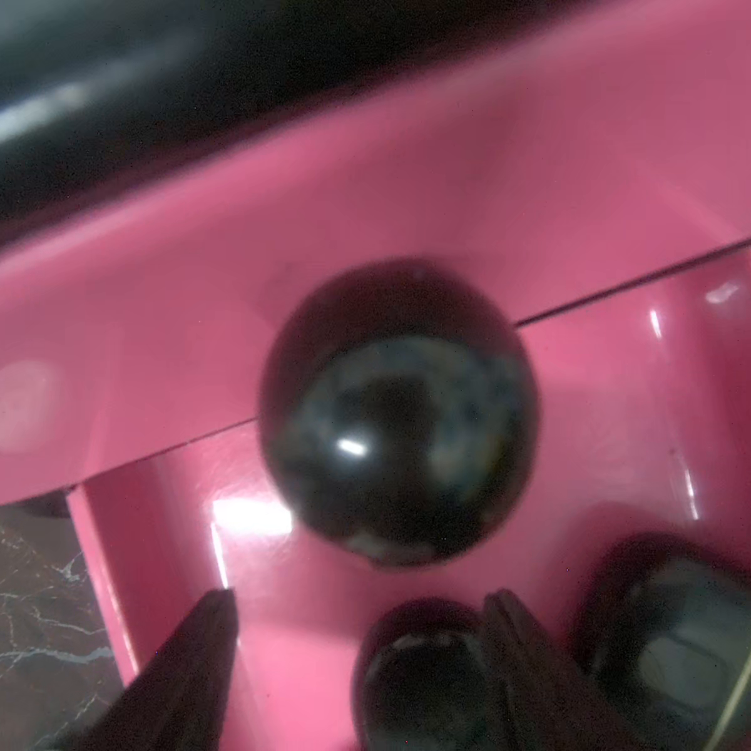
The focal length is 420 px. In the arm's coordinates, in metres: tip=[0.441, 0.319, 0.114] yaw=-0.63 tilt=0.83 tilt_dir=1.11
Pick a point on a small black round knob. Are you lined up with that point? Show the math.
Small black round knob: at (422, 666)
Where the gripper would land if lowered vertically: (377, 591)
Gap right in the image ≈ 0.013 m
Gap up in the image ≈ -0.015 m
Image right, in the arm's axes = (cos(yaw), sin(yaw)) = (cos(-0.63), sin(-0.63)) = (0.808, -0.589)
Image up, in the arm's axes = (-sin(yaw), cos(yaw)) = (0.589, 0.808)
Move = gap right · image right + gap up · image up = 0.013 · (0.808, -0.589) + (-0.015) · (0.589, 0.808) = (0.002, -0.020) m
Goal = tip + move = (0.441, 0.319) + (0.002, -0.020) = (0.443, 0.299) m
Length of the move = √(0.002² + (-0.020)²) = 0.02010 m
Lined up (within 0.02 m)? 0.02010 ≥ 0.02, so no
